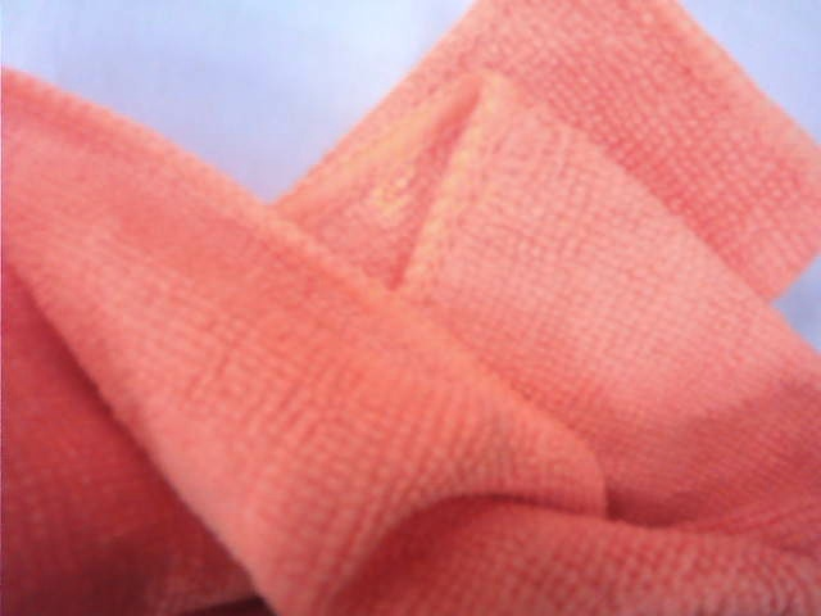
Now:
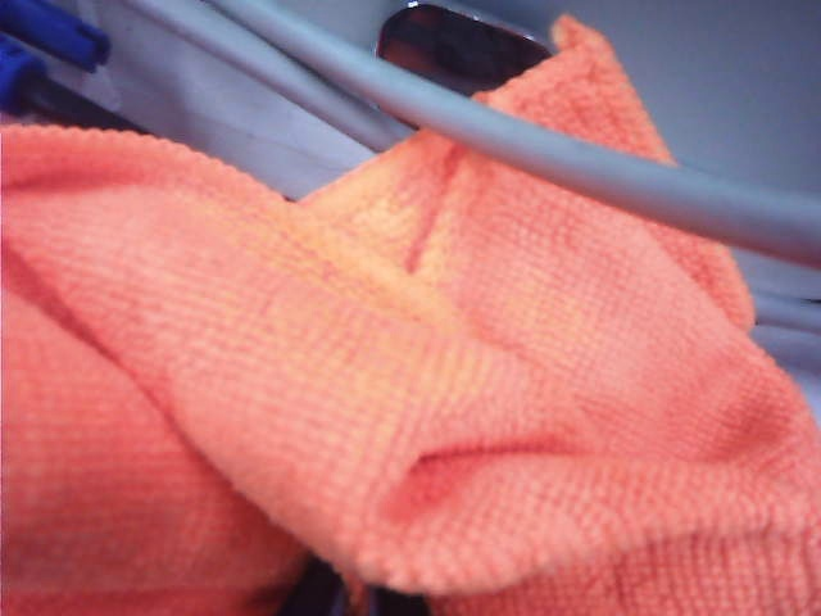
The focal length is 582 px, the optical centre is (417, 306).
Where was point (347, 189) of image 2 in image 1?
moved
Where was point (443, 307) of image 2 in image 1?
moved
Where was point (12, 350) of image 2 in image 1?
out of view
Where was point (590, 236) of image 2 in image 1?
moved
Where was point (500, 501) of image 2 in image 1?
moved
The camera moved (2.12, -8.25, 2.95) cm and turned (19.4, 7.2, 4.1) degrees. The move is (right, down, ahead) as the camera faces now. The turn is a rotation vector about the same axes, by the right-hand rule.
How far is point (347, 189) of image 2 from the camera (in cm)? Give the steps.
In image 1: it moved, so can't triangulate
Depth ≈ 10.5 cm
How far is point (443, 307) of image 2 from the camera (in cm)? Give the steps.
In image 1: it moved, so can't triangulate
Depth ≈ 9.8 cm
